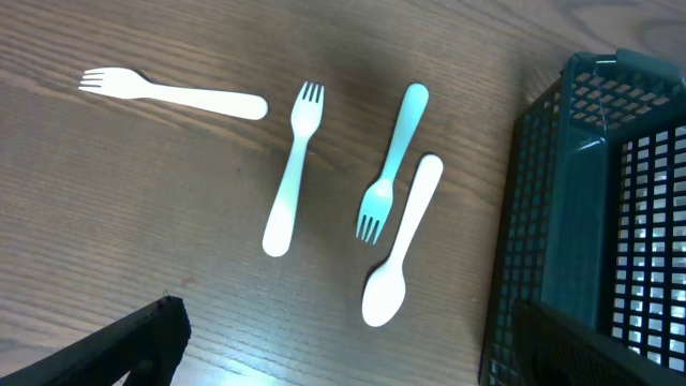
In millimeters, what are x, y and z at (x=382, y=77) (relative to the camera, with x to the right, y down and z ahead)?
(35, -112, 336)

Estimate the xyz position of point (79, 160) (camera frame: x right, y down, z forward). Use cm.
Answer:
(-22.1, -2.8, 28.6)

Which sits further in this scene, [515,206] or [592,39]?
[592,39]

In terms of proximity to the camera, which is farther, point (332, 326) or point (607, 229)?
point (607, 229)

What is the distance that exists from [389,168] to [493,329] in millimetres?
163

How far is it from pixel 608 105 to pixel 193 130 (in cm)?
36.8

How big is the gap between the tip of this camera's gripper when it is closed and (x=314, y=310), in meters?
0.204

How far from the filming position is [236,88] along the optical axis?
0.314 meters

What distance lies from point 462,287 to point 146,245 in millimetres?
270

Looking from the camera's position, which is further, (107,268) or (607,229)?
(607,229)

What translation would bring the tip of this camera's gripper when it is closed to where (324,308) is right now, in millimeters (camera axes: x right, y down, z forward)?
(-17, 62, 194)

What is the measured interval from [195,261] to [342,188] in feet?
0.448

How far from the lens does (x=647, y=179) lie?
0.303m

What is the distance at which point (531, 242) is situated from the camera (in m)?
0.265

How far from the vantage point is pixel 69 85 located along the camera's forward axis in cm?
29.6

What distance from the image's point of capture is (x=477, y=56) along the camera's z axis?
1.167 ft

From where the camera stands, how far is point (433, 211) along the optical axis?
318 mm

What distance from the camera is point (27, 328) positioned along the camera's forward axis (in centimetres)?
25.9

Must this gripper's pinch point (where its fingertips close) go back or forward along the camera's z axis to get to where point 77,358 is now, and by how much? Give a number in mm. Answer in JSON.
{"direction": "back", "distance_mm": 32}

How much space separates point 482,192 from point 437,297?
107 mm

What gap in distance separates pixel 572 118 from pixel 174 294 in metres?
0.393

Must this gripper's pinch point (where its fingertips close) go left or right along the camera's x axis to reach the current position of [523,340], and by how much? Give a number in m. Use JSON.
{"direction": "right", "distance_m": 0.045}

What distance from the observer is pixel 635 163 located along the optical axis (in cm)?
31.8

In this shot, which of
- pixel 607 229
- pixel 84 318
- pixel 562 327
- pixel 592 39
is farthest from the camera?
pixel 592 39

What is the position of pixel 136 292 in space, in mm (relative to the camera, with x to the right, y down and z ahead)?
(-165, 78, 273)

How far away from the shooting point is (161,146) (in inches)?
11.66

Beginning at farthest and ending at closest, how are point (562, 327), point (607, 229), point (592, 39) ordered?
point (592, 39) > point (607, 229) > point (562, 327)
